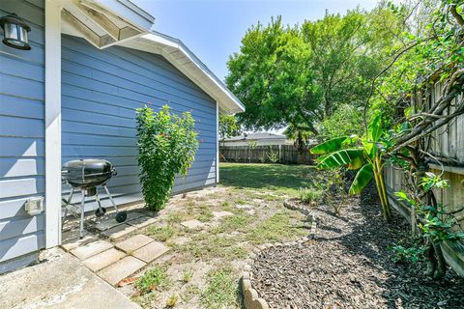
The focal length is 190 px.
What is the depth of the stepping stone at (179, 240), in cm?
300.8
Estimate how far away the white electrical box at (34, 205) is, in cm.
242.6
